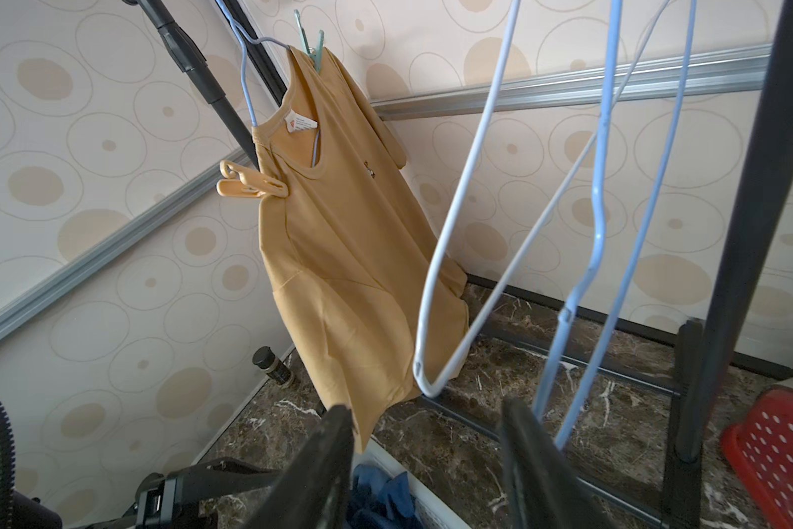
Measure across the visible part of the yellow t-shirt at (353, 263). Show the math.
Actual span ~ 37.7 cm
Opposite edges: (289, 87), (403, 399)
Span in the image = sqrt((403 - 289)**2 + (399 - 87)**2) = 332 px
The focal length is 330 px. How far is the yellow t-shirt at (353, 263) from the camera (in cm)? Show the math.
Depth = focal length * actual span / span in the image = 330 * 37.7 / 332 = 37.5 cm
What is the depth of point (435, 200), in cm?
75.6
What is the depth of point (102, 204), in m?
0.597
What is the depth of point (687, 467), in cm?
41.1
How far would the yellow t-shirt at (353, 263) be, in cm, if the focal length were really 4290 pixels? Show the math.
Depth = focal length * actual span / span in the image = 4290 * 37.7 / 332 = 487.1 cm
